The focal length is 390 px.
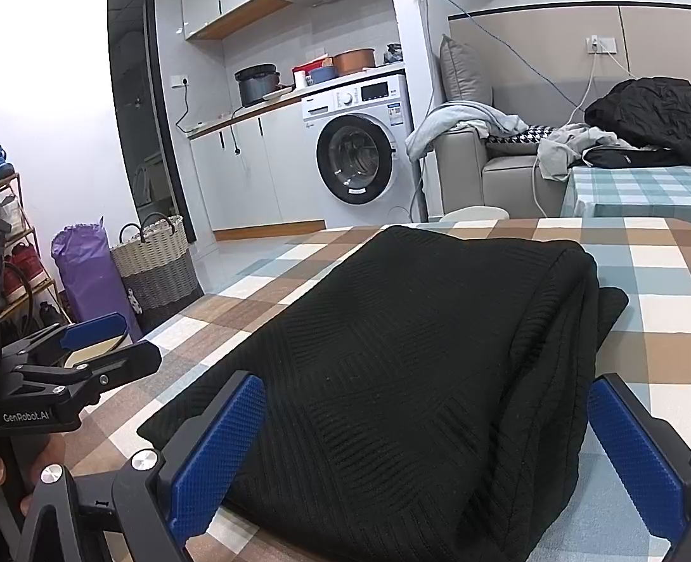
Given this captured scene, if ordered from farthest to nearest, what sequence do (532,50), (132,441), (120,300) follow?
(532,50) > (120,300) > (132,441)

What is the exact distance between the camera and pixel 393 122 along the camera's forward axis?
1998 millimetres

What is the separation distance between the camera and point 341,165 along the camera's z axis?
2.32 meters

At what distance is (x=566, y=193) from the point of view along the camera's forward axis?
136.8 cm

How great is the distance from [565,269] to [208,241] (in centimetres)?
348.8

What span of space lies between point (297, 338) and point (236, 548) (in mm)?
194

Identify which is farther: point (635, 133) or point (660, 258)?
point (635, 133)

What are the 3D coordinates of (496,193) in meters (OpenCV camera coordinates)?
(0.676, -0.400, 1.641)

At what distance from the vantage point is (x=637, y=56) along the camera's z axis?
1.65 m

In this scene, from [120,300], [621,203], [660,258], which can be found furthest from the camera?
[120,300]

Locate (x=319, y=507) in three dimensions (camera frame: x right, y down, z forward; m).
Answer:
(-0.018, 0.111, 0.169)

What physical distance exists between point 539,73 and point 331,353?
2533 millimetres

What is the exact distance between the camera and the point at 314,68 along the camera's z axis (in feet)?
7.59

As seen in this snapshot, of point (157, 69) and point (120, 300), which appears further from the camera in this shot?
point (157, 69)

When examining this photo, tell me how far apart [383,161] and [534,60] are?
49.38 inches

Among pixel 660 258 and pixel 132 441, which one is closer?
pixel 132 441

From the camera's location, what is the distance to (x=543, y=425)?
0.19 metres

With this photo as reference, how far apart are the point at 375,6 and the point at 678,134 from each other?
2290 millimetres

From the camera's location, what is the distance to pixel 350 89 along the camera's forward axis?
6.736 ft

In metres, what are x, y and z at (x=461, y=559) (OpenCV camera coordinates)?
(0.040, 0.112, 0.121)

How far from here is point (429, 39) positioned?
5.827ft

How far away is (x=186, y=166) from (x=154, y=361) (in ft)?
11.38

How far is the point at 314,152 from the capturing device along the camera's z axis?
93.86 inches
